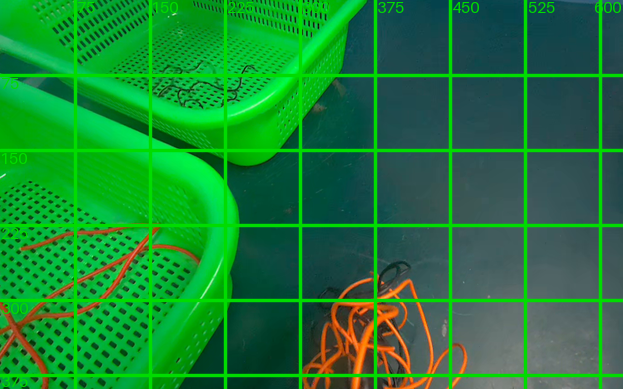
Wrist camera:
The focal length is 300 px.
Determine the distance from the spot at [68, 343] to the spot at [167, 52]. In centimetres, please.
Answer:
roughly 34.3 cm
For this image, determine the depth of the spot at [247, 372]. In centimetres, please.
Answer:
roughly 22.4 cm
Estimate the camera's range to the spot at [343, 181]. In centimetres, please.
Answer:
roughly 29.3 cm
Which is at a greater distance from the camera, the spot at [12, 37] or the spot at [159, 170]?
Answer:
the spot at [12, 37]
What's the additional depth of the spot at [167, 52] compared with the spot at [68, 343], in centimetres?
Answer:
roughly 19.3 cm
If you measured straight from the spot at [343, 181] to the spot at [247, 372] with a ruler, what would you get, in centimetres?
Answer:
roughly 16.3 cm
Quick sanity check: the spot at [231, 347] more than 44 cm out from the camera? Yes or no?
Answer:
no
